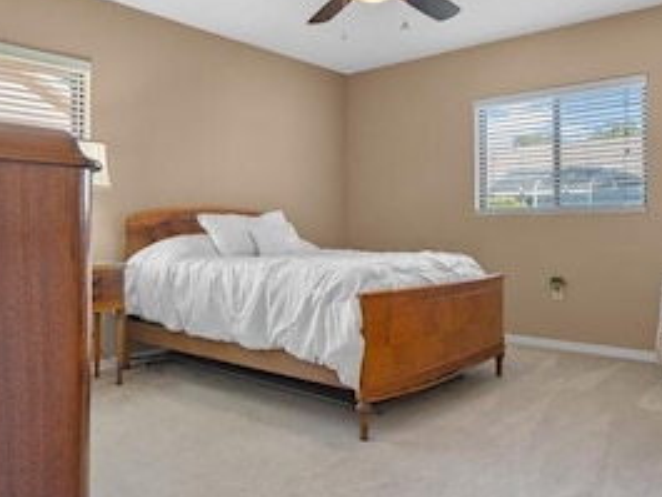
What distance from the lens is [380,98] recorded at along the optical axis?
5.93 meters

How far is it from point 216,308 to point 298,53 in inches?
114

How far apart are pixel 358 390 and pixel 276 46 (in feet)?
11.5

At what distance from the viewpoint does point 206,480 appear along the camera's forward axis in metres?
2.38

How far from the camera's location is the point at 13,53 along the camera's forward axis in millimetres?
3865

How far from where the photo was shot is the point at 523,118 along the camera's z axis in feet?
16.5

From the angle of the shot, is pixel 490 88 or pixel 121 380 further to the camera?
pixel 490 88

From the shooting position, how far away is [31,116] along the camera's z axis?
13.0 ft

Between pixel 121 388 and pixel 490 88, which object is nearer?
pixel 121 388

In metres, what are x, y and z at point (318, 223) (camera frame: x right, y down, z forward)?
(-0.10, -0.24, 6.01)

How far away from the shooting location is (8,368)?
780 millimetres

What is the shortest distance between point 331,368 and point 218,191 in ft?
8.35

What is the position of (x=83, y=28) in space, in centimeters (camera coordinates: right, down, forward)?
(-161, -145, 419)

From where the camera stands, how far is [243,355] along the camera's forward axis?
3456mm

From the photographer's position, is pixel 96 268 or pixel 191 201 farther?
pixel 191 201

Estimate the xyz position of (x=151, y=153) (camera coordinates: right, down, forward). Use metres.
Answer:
(-1.29, -0.69, 4.61)

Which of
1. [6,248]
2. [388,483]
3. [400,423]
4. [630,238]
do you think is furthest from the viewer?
[630,238]

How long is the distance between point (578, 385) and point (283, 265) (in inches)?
73.4

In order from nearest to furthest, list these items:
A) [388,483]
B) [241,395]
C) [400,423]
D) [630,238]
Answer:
[388,483], [400,423], [241,395], [630,238]

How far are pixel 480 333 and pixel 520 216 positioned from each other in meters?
1.74

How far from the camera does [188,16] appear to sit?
463 centimetres

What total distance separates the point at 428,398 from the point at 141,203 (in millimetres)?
2478

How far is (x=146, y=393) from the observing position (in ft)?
11.9
